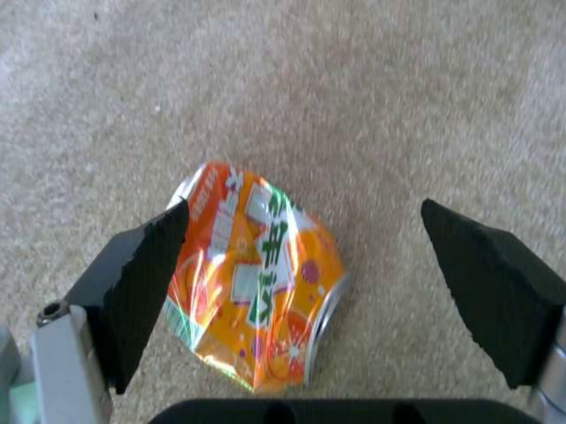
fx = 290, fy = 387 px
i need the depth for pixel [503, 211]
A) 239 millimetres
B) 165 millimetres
A
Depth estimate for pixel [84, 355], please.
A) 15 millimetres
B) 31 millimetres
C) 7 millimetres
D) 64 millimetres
D
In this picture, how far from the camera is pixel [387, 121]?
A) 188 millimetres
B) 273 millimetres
B
